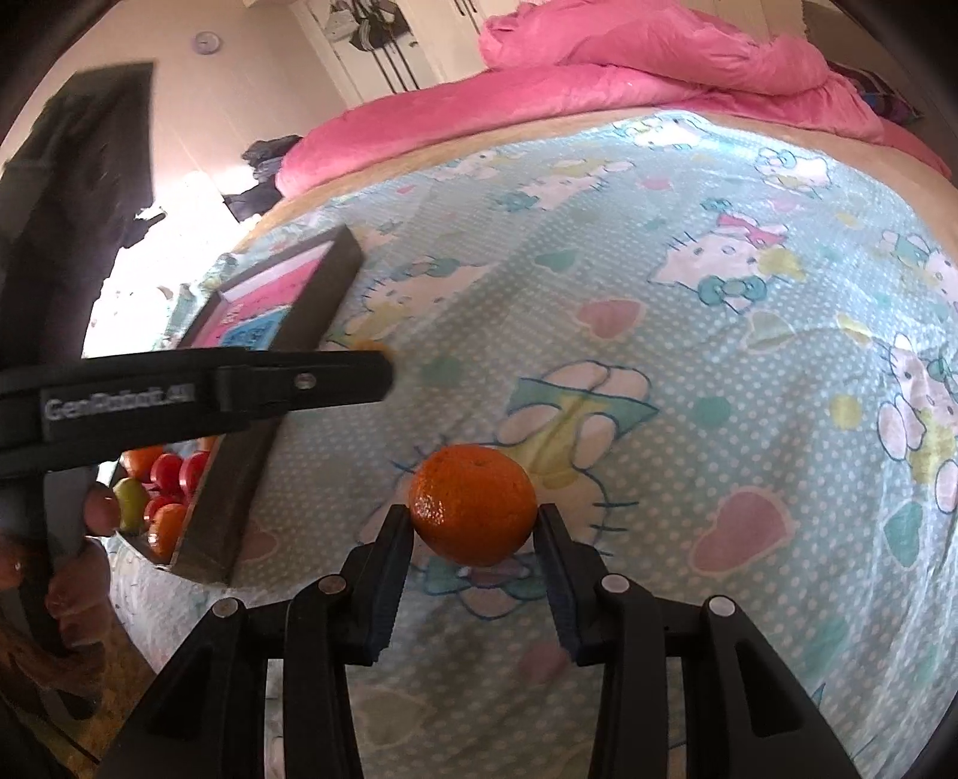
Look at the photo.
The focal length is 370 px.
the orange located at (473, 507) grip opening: 0.040m
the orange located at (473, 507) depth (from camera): 0.104m
